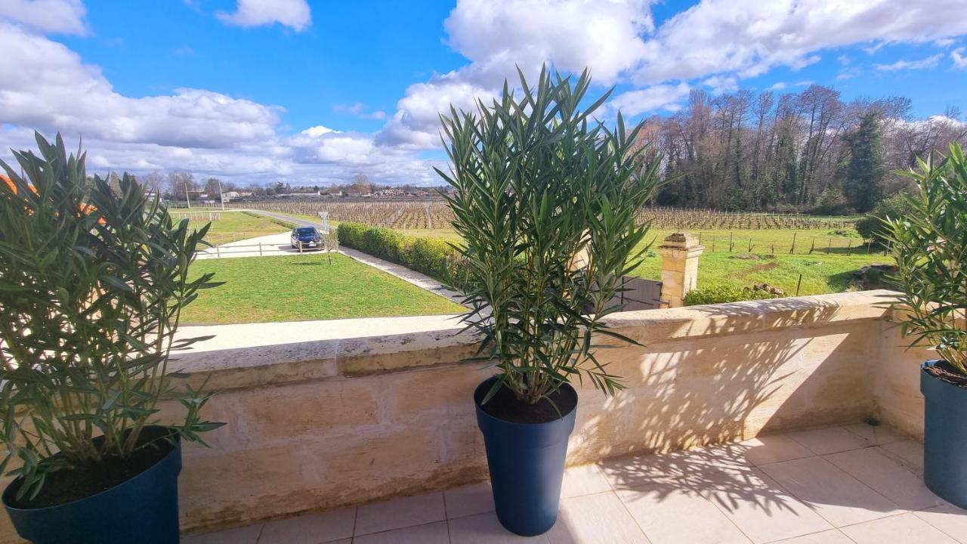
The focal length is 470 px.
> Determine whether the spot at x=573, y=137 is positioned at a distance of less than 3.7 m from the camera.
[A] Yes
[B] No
[A]
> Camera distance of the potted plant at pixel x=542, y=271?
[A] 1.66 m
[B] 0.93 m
[A]
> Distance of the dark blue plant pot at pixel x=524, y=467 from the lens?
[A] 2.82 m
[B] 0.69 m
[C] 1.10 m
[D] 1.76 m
[D]
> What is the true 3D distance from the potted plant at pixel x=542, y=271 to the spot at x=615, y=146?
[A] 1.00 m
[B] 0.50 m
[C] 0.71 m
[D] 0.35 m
[B]
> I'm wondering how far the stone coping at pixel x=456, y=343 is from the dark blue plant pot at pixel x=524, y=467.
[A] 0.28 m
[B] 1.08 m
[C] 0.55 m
[C]
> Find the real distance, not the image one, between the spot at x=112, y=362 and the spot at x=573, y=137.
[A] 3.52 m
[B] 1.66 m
[B]
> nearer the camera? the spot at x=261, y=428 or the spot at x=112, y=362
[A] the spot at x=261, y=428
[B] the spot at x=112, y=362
[B]
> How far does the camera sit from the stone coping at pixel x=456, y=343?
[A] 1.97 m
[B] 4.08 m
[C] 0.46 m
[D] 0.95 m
[A]
